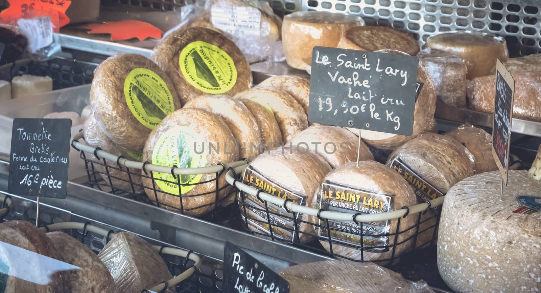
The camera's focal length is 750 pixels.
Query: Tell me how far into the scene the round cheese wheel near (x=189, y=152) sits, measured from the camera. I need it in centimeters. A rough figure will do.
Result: 100
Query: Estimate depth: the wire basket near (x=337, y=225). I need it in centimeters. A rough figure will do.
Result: 88
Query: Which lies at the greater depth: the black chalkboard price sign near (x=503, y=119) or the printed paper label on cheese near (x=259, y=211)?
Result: printed paper label on cheese
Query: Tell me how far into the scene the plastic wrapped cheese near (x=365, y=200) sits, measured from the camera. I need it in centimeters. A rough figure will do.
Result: 87
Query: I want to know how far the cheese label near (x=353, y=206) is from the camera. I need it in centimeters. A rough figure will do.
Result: 88
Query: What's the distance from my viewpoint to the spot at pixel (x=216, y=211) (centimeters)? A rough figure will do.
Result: 102
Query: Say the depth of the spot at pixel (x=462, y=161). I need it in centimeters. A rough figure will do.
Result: 95
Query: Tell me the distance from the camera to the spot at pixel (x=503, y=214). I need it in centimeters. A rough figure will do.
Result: 79
